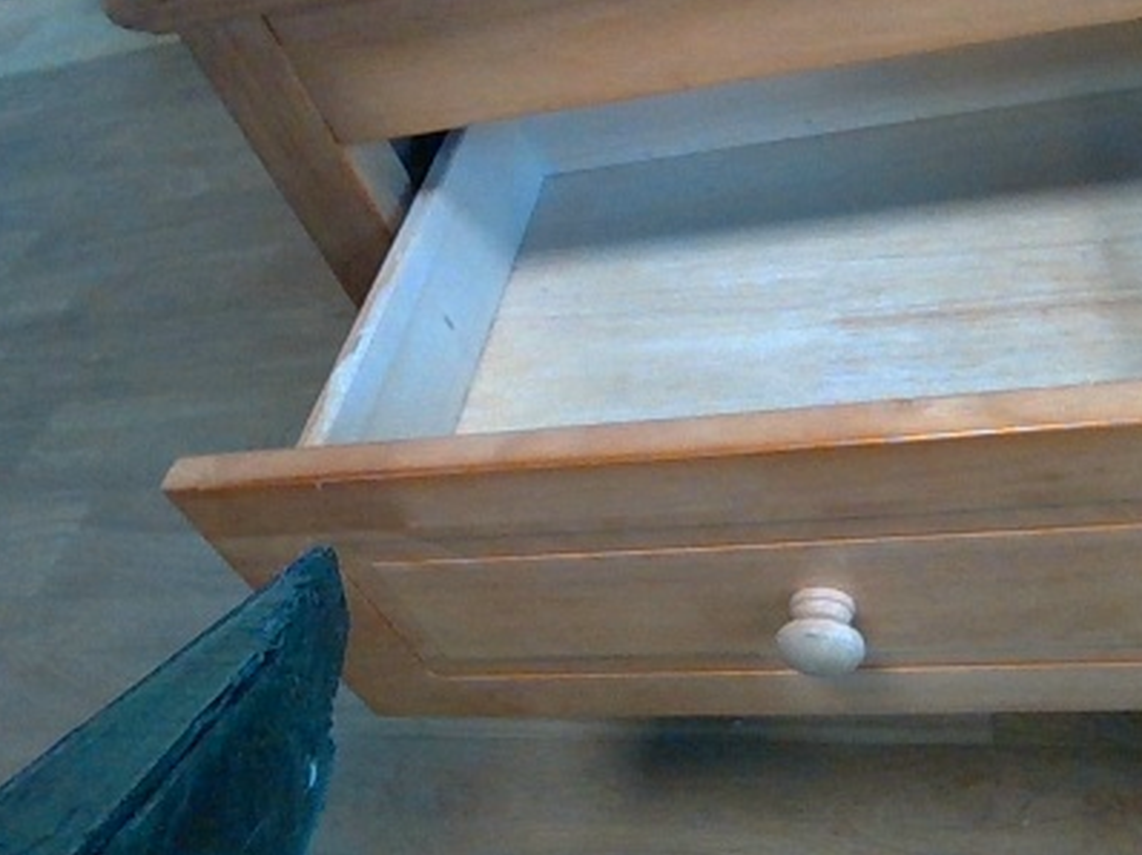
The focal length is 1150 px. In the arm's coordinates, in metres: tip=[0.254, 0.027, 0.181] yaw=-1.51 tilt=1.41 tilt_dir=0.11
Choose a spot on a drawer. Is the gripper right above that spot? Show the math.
Drawer: pixel (870, 423)
Spot straight below the gripper: below the picture
Offset right in the picture ≈ -0.001 m
Offset up in the picture ≈ 0.137 m
Picture right, in the arm's axes = (cos(yaw), sin(yaw)) = (cos(-1.51), sin(-1.51)) = (0.061, -0.998)
Picture up, in the arm's axes = (-sin(yaw), cos(yaw)) = (0.998, 0.061)
Move = offset right × picture right + offset up × picture up = -0.001 × (0.061, -0.998) + 0.137 × (0.998, 0.061) = (0.137, 0.009) m
New position = tip + move = (0.254, 0.027) + (0.137, 0.009) = (0.391, 0.036) m
Distance to move = √(0.137² + 0.009²) = 0.137 m
Lined up (within 0.02 m)? 0.137 ≥ 0.02, so no
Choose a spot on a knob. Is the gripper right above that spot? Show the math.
Knob: pixel (819, 629)
Spot straight below the gripper: below the picture
Offset right in the picture ≈ -0.029 m
Offset up in the picture ≈ 0.129 m
Picture right, in the arm's axes = (cos(yaw), sin(yaw)) = (cos(-1.51), sin(-1.51)) = (0.061, -0.998)
Picture up, in the arm's axes = (-sin(yaw), cos(yaw)) = (0.998, 0.061)
Move = offset right × picture right + offset up × picture up = -0.029 × (0.061, -0.998) + 0.129 × (0.998, 0.061) = (0.127, 0.037) m
New position = tip + move = (0.254, 0.027) + (0.127, 0.037) = (0.381, 0.064) m
Distance to move = √(0.127² + 0.037²) = 0.132 m
Lined up (within 0.02 m)? 0.132 ≥ 0.02, so no
